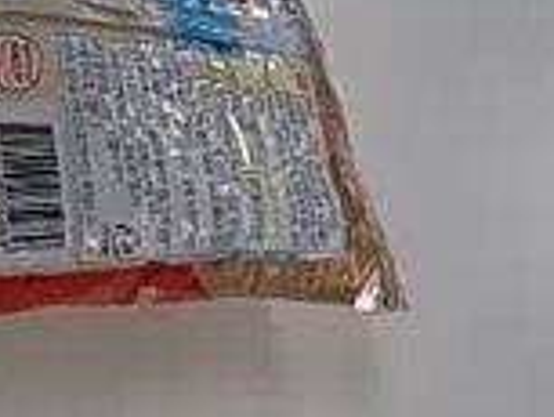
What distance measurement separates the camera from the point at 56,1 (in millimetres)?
197

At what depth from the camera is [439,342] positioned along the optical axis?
1.071 ft

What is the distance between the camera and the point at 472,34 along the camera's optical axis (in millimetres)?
422

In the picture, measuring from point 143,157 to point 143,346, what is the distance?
71mm

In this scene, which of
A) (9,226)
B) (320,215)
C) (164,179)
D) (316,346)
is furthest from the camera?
(316,346)

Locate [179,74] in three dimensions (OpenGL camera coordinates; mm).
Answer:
(-27, 37, -217)

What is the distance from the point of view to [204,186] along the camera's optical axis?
0.689 feet

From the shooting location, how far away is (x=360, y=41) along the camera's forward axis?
1.196 feet

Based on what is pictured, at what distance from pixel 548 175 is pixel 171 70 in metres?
0.258

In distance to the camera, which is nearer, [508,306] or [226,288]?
[226,288]

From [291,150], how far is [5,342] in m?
0.100

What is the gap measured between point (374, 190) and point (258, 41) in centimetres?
11.0

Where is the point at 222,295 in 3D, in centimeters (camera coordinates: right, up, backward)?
(-1.5, -2.4, -21.7)

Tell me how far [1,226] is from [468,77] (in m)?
0.289

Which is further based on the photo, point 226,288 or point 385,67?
point 385,67

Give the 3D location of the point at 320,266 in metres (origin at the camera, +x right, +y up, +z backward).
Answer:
(0.011, -0.016, -0.234)

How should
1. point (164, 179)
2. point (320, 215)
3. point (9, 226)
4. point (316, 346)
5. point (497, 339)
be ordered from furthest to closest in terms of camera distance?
point (497, 339), point (316, 346), point (320, 215), point (164, 179), point (9, 226)

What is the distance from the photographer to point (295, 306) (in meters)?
0.287

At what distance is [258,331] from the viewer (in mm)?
273

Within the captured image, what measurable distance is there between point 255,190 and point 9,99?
0.074m

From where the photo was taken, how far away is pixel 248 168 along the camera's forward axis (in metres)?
0.223

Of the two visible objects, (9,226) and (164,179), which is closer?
(9,226)

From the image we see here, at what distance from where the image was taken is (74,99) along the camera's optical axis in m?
0.191
